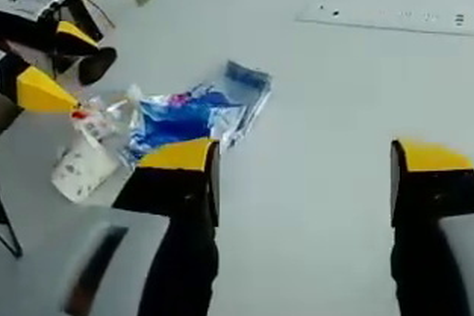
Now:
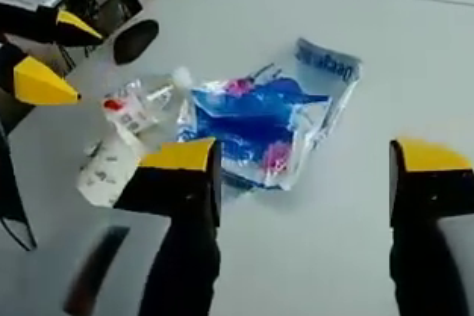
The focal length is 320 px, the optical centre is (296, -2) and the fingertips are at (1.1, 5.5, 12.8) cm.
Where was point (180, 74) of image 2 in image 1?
[133, 90]
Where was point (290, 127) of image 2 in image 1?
[208, 126]
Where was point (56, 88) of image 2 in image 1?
[54, 96]
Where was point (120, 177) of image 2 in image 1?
[86, 172]
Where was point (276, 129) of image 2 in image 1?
[201, 127]
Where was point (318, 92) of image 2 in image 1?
[237, 101]
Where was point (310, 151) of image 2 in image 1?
[228, 148]
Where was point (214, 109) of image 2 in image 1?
[157, 115]
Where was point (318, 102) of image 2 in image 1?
[234, 107]
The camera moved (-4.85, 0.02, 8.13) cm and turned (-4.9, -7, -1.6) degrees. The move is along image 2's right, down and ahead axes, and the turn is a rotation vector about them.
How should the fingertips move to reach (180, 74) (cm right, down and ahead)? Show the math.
In image 1: (133, 90)
Lens distortion: too large to triangulate
Estimated depth ≈ 34.5 cm
Right of the camera ≈ -13.3 cm
Down from the camera ≈ 8.8 cm
Offset = (right, down, depth) − fingertips = (-13.3, 8.8, 34.5) − (1.1, 5.5, 12.8) = (-14.4, 3.3, 21.7) cm
Between the fingers? no
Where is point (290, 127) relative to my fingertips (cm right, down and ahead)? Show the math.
In image 1: (208, 126)
Lens distortion: too large to triangulate
Estimated depth ≈ 23.6 cm
Right of the camera ≈ -0.5 cm
Down from the camera ≈ 10.1 cm
Offset = (right, down, depth) − fingertips = (-0.5, 10.1, 23.6) − (1.1, 5.5, 12.8) = (-1.6, 4.6, 10.8) cm
Between the fingers? no
